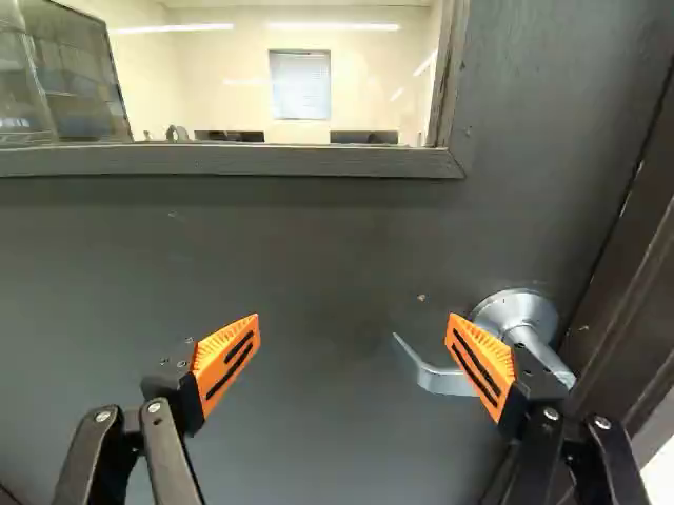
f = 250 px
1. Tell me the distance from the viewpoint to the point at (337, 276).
23.7 cm.
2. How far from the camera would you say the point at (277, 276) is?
24.0 cm.
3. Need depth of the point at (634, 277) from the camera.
19.7 cm.
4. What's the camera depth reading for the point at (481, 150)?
19.1 cm.
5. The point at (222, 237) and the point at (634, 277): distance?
34.8 cm.
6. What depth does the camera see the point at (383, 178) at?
20.1 cm.
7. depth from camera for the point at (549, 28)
16.0 cm.
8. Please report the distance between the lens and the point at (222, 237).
22.6 cm.
